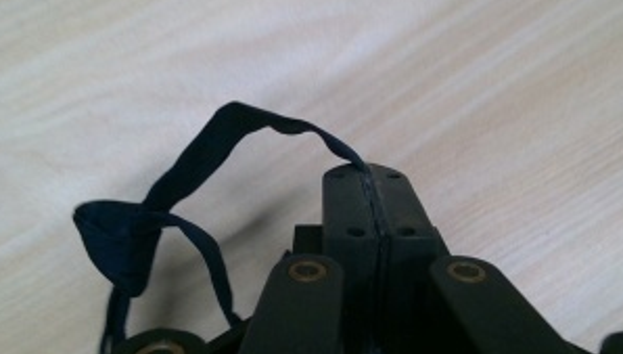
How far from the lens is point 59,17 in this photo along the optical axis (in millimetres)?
162

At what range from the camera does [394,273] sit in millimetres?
85

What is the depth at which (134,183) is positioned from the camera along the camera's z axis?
0.15m

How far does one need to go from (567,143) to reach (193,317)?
0.14m

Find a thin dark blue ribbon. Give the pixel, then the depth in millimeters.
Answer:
(191, 173), 149 millimeters

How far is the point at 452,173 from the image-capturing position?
0.508 feet

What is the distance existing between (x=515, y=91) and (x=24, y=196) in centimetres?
17.1

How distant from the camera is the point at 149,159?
0.504 ft

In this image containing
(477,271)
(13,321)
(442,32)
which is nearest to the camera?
(477,271)

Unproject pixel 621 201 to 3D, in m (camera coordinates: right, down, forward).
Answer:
(0.109, 0.009, 0.154)

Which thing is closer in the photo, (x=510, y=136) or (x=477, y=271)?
(x=477, y=271)

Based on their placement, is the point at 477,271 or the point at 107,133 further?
the point at 107,133

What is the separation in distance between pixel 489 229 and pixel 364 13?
8.8cm

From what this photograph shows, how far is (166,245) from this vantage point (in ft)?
0.48

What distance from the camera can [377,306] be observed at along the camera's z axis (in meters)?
0.09

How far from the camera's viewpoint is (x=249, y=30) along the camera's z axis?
0.16 metres

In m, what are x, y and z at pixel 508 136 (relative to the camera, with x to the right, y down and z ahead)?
(0.070, -0.014, 0.158)

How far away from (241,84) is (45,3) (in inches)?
2.89
